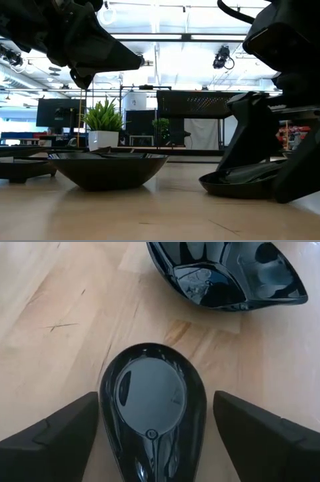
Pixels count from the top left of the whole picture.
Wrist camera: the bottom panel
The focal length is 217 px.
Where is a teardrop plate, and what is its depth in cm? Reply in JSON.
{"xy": [153, 402], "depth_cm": 9.7}
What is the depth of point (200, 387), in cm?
10.3
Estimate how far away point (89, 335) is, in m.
0.130
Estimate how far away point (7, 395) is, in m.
0.111
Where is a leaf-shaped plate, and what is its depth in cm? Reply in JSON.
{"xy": [226, 272], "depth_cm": 13.5}
